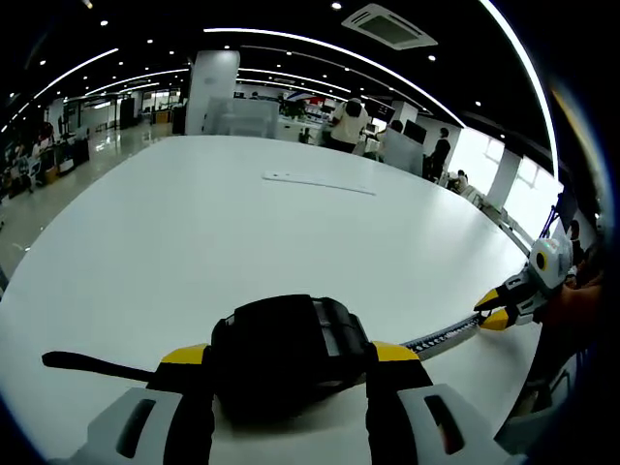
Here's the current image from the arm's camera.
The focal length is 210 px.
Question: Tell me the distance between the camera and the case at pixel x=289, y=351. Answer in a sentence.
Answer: The case at pixel x=289, y=351 lies at roughly 7.0 cm from the camera.

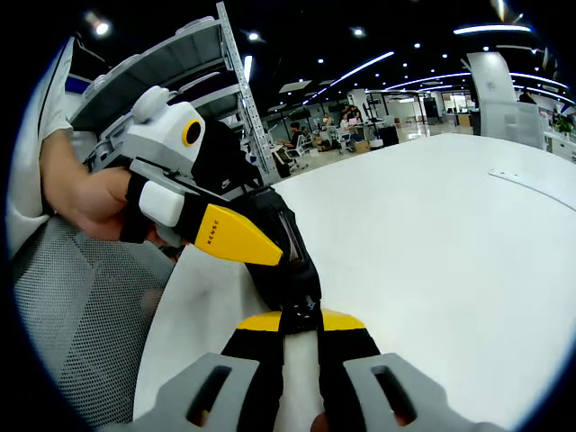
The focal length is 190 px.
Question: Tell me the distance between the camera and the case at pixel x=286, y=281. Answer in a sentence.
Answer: The case at pixel x=286, y=281 lies at roughly 12.1 cm from the camera.

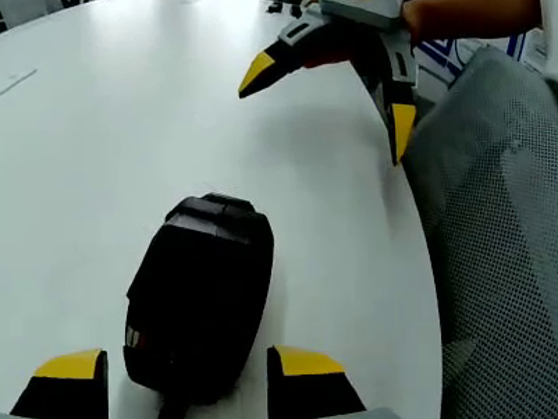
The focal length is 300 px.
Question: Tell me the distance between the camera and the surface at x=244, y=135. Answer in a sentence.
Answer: The surface at x=244, y=135 lies at roughly 28.9 cm from the camera.

